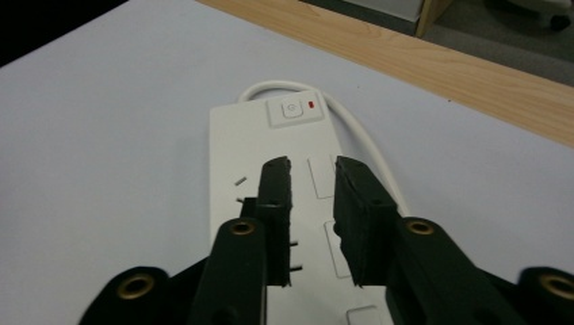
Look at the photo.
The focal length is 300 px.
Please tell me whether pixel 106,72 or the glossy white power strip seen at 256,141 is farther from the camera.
Pixel 106,72.
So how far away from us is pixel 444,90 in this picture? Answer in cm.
Roughly 27.6 cm.
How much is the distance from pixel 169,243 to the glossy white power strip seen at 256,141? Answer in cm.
Roughly 8.6 cm.
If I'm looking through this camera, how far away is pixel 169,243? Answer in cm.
Roughly 18.9 cm.
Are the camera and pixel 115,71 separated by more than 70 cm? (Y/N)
N.
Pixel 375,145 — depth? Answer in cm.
Roughly 20.1 cm.
